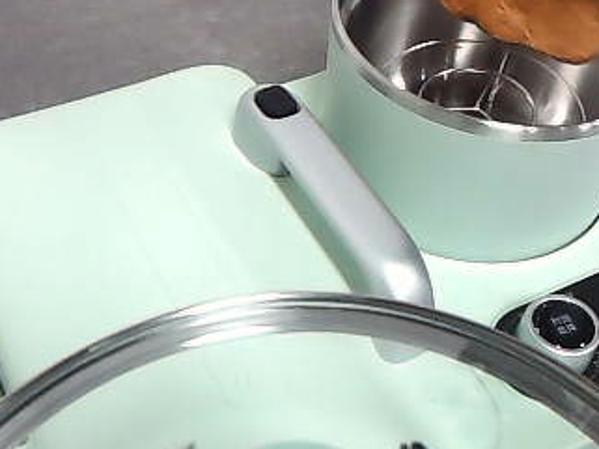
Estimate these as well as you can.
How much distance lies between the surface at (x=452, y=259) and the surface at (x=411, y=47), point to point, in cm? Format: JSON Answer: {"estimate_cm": 11.8}
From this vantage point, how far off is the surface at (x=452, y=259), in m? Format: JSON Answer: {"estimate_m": 0.404}
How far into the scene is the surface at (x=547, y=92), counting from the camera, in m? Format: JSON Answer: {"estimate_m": 0.441}
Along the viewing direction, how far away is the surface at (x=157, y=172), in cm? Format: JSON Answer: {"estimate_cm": 40.0}
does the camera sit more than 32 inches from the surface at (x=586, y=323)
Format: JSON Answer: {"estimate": false}
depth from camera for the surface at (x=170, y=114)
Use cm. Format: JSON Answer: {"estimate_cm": 42.9}
